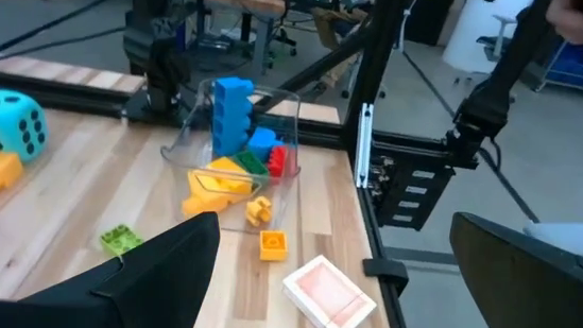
ok so the deck seen at 330,296 and pixel 433,318, which one is further away from the camera in this shot
Answer in JSON.
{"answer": "pixel 433,318"}
Please report the distance between the lens and pixel 230,20. Give it in centimeters. Answer in JSON.
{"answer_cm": 340.0}
How far into the scene is pixel 539,321, counting from the camera? Give it in centimeters. Answer in JSON.
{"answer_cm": 6.9}
Could you estimate how far pixel 40,93 is from the camera? Give it in centimeters. Answer in JSON.
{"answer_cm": 65.5}
